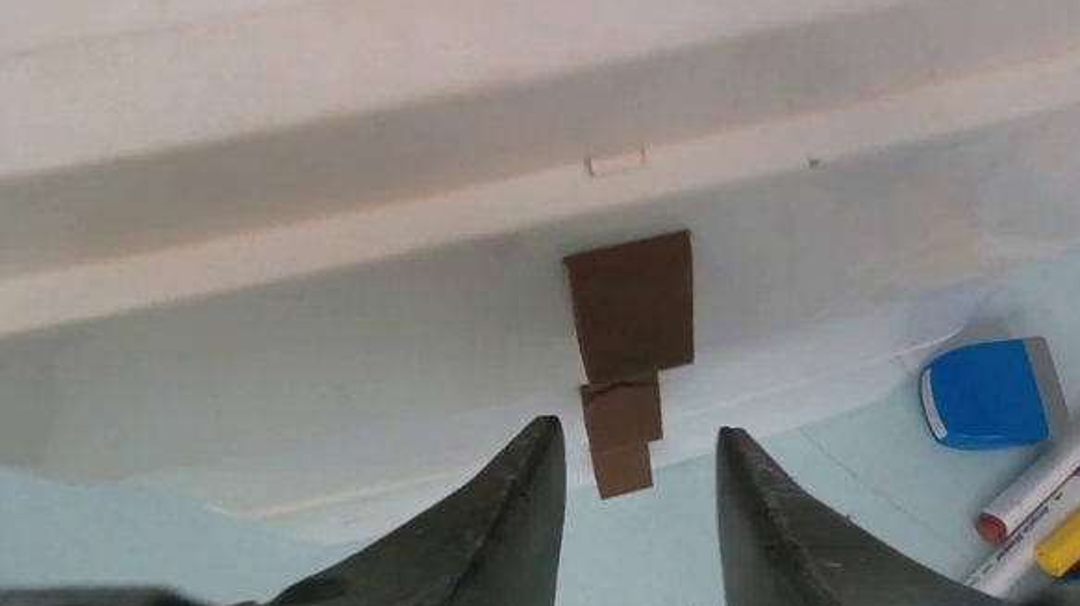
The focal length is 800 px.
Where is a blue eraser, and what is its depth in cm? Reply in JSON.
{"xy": [993, 406], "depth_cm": 32.3}
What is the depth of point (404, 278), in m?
0.13
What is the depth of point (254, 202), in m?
0.11
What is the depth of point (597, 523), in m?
0.32
